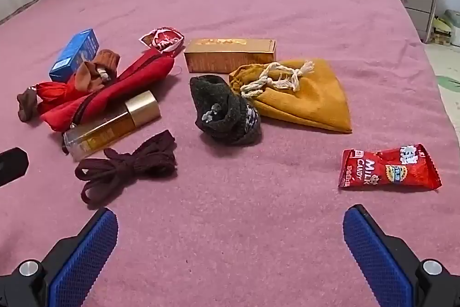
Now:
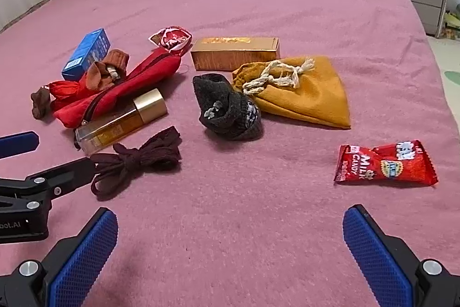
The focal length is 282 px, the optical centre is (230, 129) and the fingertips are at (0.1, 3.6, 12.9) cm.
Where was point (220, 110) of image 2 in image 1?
[219, 114]
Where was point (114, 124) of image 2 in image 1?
[104, 128]
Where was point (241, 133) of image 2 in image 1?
[240, 138]
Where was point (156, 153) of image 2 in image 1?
[151, 159]
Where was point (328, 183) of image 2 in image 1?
[333, 189]
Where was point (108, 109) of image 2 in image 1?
[98, 111]
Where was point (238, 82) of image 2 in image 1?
[236, 84]
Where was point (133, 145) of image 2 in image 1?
[125, 150]
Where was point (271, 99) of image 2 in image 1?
[271, 102]
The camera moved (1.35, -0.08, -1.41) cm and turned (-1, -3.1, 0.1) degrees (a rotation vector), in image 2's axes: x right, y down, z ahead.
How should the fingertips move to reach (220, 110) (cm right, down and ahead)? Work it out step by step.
Same point in image 1: (219, 114)
Lens distortion: small
Corrected for the turn = (219, 114) rotated by (1, 3.1, -0.1) degrees = (234, 109)
Disparity in x = 234 - 220 = 14 px
Pixels from centre = 234 - 230 = 4 px
Depth = (focal length * move right - pixels from centre * move ahead) / disparity = (282 * 1.35 - 4 * (-1.41)) / 14 = (380.7 - (-5.64)) / 14 = 386.34 / 14 = 27.6 cm
Right of the camera = (x - centre x) * depth / focal length = (220 - 230) * 27.6 / 282 = -1.0 cm
Down from the camera = (y - centre y) * depth / focal length = (110 - 129) * 27.6 / 282 = -1.9 cm
Offset = (right, down, depth) - fingertips = (-1.0, -1.9, 27.6) - (0.1, 3.6, 12.9) = (-1.1, -5.5, 14.7) cm
Is that point where the fingertips would close? no
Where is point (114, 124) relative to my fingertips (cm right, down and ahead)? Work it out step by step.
Same point in image 1: (104, 128)
Lens distortion: small
Corrected for the turn = (104, 128) rotated by (1, 3.1, -0.1) degrees = (122, 123)
Disparity in x = 122 - 114 = 8 px, too small to triangulate
Estimated depth ~ 32.1 cm
Right of the camera ~ -14.1 cm
Down from the camera ~ -0.5 cm
Offset = (right, down, depth) - fingertips = (-14.1, -0.5, 32.1) - (0.1, 3.6, 12.9) = (-14.2, -4.1, 19.2) cm
Is that point where the fingertips would close? no
